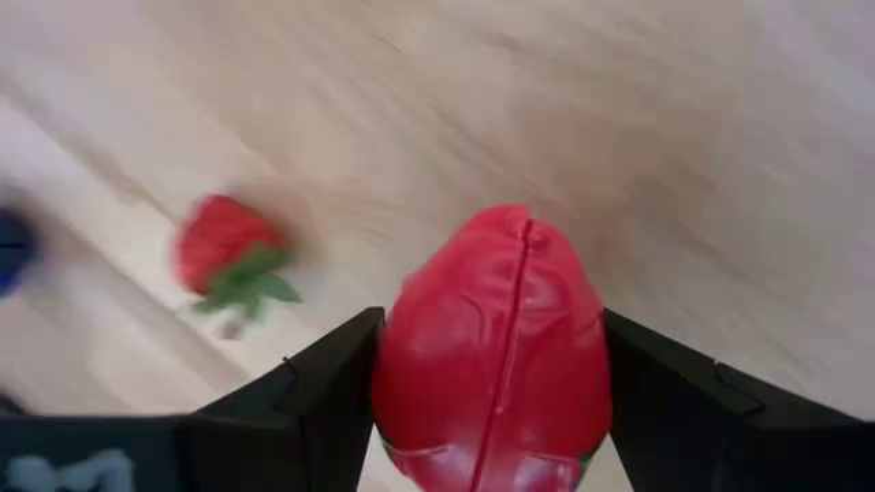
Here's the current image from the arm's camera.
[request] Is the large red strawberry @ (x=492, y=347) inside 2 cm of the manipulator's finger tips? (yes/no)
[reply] No.
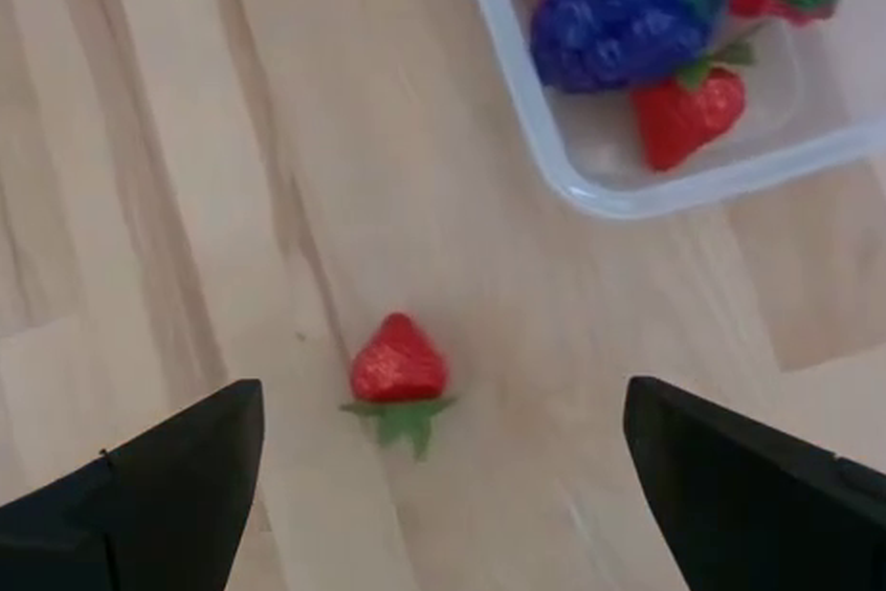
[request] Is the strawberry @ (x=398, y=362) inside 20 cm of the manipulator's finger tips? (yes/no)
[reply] Yes.
